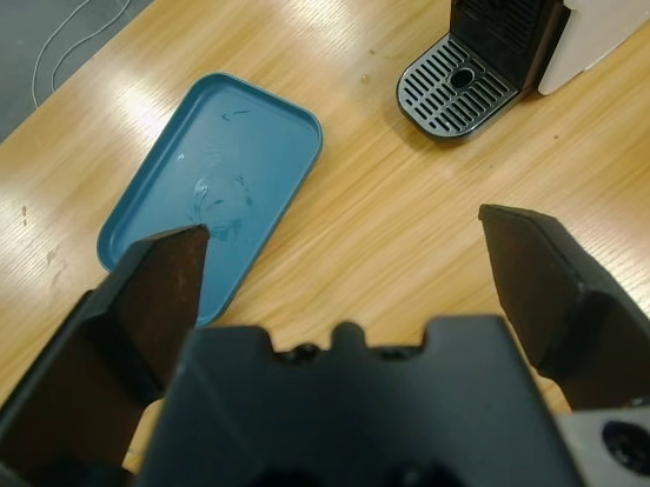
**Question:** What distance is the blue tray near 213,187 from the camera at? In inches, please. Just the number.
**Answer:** 14.5

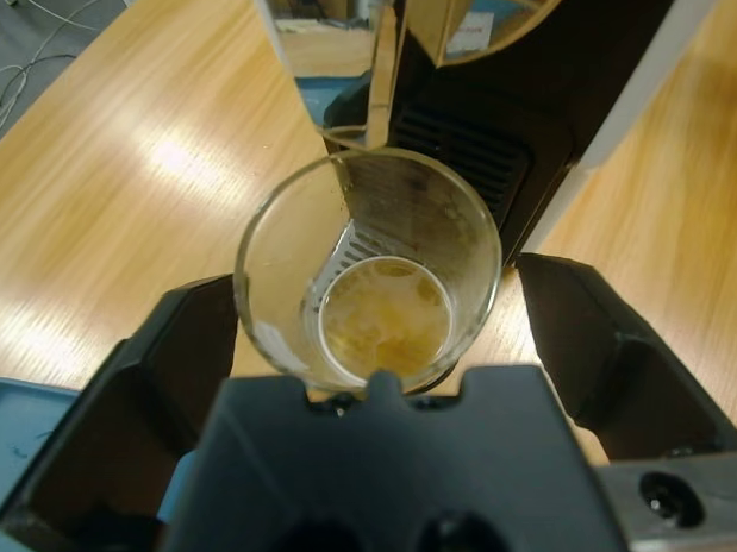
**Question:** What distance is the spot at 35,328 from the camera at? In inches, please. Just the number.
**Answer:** 8.9

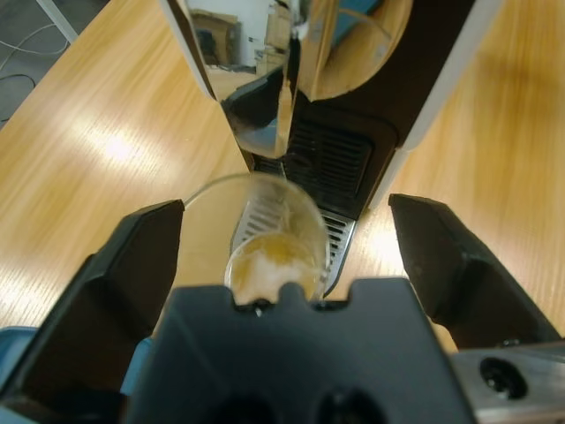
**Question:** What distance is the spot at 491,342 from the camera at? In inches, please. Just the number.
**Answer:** 2.7

